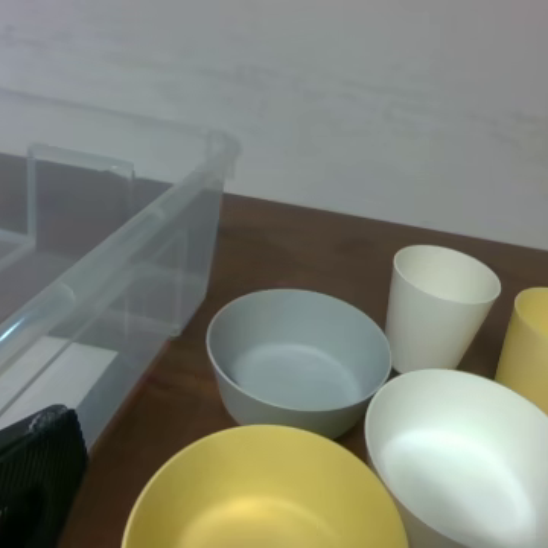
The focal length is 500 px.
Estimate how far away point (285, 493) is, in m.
0.263
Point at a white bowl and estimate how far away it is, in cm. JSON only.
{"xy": [463, 439], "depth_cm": 31.8}
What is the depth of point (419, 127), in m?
0.558
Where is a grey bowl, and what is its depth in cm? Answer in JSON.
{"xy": [297, 347], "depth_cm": 38.0}
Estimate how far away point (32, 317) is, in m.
0.171
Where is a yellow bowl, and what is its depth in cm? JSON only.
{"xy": [264, 487], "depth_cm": 26.2}
